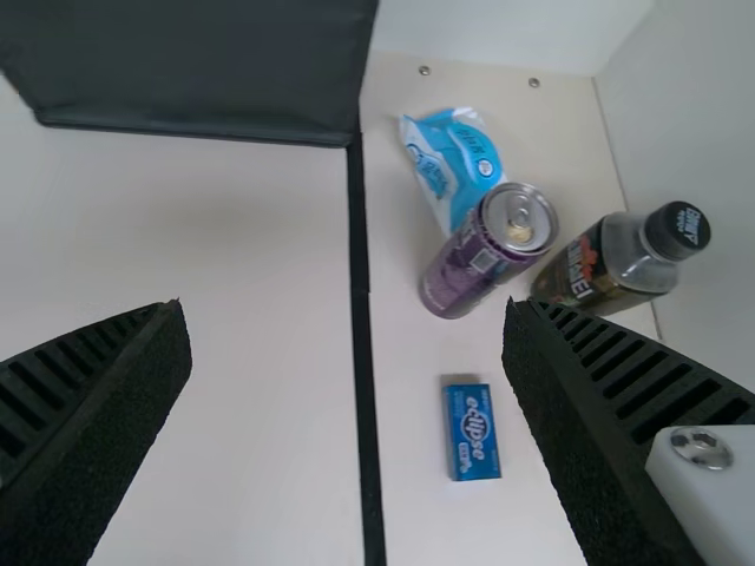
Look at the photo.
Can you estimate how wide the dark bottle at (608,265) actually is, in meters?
Looks like 0.073 meters.
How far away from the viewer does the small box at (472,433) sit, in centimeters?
Close to 38.2 centimeters.
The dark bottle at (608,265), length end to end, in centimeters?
Estimated 16.0 centimeters.
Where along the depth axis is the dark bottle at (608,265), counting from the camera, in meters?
I'd say 0.348 meters.
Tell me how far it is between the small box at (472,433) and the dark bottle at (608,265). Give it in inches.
I get 6.7 inches.
